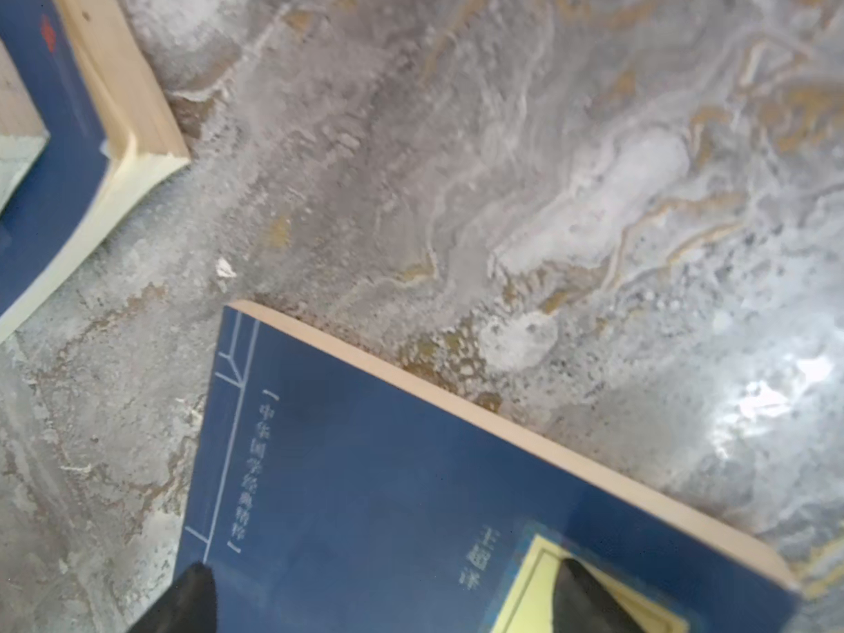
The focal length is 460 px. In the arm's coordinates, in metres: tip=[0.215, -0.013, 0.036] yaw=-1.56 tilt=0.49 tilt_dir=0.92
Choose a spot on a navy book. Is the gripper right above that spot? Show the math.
Navy book: at (388, 522)
Spot straight below the gripper: (423, 536)
Offset right in the image ≈ -0.009 m
Offset up in the image ≈ 0.001 m
Image right, in the arm's axes = (cos(yaw), sin(yaw)) = (cos(-1.56), sin(-1.56)) = (0.011, -1.000)
Image up, in the arm's axes = (-sin(yaw), cos(yaw)) = (1.000, 0.011)
Move = offset right × image right + offset up × image up = -0.009 × (0.011, -1.000) + 0.001 × (1.000, 0.011) = (0.001, 0.009) m
New position = tip + move = (0.215, -0.013) + (0.001, 0.009) = (0.216, -0.004) m
Length of the move = √(0.001² + 0.009²) = 0.009 m
Lined up (within 0.02 m)? 0.009 < 0.02, so yes
